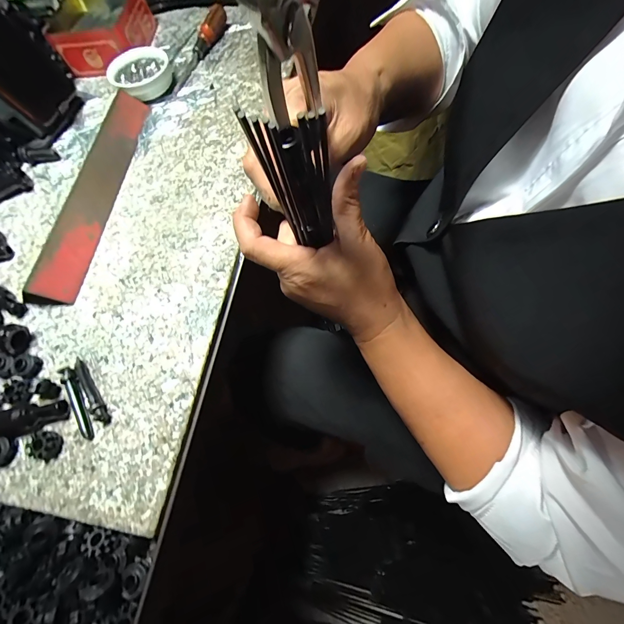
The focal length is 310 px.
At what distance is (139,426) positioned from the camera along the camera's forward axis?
0.234 m

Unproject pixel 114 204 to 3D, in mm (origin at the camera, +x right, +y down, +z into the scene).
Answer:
(-205, -112, 326)

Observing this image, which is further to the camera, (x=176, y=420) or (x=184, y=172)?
(x=184, y=172)

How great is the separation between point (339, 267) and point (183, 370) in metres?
0.149

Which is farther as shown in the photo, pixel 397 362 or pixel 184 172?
pixel 184 172

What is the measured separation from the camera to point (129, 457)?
0.226m

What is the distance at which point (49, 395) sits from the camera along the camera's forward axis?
246 mm

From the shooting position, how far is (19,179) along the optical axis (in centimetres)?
33.8

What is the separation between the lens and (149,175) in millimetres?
337

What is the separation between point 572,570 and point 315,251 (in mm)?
246

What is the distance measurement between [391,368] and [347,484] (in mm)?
783

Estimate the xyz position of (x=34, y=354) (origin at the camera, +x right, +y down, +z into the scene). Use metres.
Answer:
(-0.235, 0.036, 0.266)

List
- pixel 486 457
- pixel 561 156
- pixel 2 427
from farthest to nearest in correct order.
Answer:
pixel 2 427 > pixel 486 457 > pixel 561 156

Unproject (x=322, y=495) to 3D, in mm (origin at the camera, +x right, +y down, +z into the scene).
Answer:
(29, 512, 872)

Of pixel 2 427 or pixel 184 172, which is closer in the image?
pixel 2 427

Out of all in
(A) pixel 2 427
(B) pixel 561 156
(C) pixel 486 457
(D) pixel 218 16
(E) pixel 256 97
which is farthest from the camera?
(D) pixel 218 16

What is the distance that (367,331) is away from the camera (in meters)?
0.228

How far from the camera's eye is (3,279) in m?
0.302

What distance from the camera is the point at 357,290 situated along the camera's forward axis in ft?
0.680

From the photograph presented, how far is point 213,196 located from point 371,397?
10.52 inches

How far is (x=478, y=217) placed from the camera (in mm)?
229

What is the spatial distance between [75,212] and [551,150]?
381 millimetres

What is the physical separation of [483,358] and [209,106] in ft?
1.314
